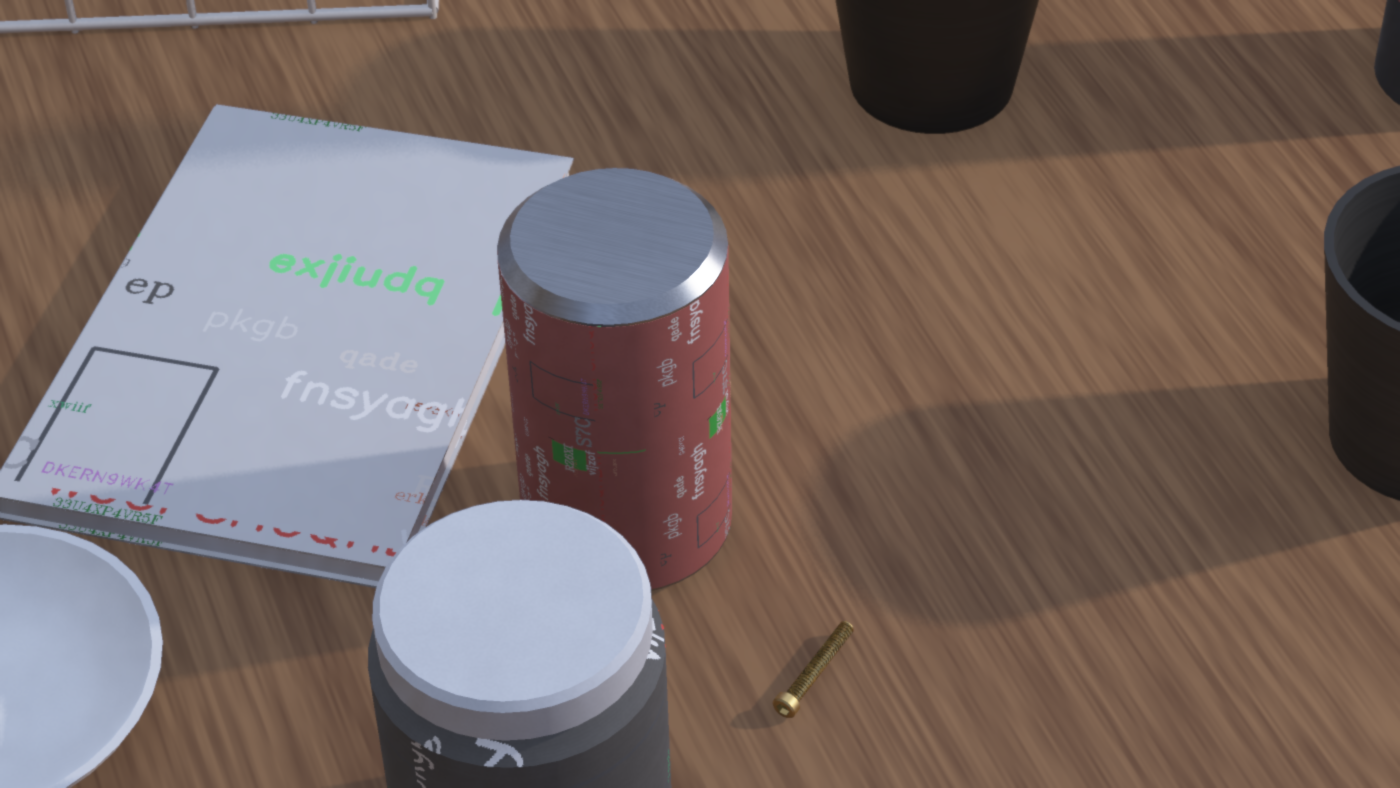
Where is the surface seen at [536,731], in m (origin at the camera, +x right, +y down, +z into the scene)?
(-0.041, 0.084, 0.687)

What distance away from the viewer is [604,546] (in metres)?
0.716

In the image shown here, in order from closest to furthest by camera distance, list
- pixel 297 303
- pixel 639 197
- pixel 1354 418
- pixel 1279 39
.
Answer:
1. pixel 639 197
2. pixel 1354 418
3. pixel 297 303
4. pixel 1279 39

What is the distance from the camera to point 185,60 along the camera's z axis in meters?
1.044

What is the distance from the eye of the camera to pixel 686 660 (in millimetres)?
834

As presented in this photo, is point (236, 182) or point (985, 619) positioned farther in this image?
point (236, 182)

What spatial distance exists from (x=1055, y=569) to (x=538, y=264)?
196 mm

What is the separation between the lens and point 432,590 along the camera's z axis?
2.318 ft

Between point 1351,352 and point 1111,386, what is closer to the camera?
point 1351,352

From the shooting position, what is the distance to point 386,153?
3.235 feet

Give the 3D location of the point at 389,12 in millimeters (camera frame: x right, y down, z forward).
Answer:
(-119, -146, 1056)

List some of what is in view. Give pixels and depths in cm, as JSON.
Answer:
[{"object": "jar", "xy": [519, 655], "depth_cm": 69.1}, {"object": "bolt", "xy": [811, 672], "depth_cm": 82.2}]

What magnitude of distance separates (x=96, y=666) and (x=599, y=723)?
204 mm

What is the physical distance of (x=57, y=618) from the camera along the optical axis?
2.755 ft

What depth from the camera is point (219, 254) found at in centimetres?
95.0

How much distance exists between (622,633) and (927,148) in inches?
13.94

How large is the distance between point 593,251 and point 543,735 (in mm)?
156

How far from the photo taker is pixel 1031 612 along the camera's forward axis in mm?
844
